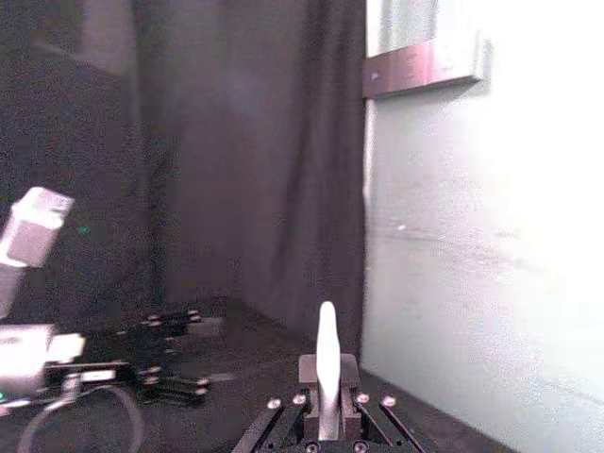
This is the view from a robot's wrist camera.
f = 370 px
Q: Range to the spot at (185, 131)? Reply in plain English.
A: The z-distance from the camera to the spot at (185, 131) is 77.2 centimeters.
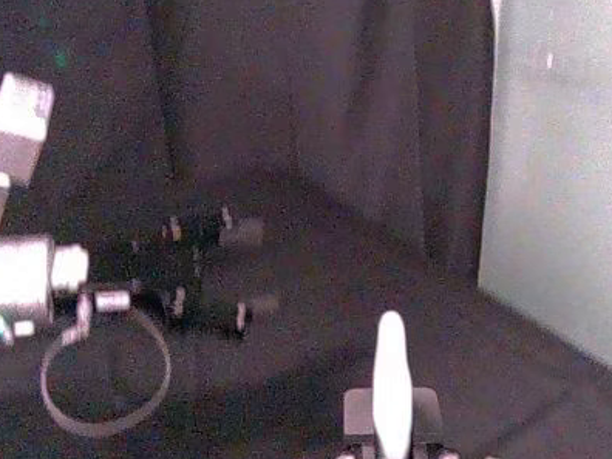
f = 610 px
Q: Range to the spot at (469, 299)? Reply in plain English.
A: The z-distance from the camera to the spot at (469, 299) is 60.5 centimeters.
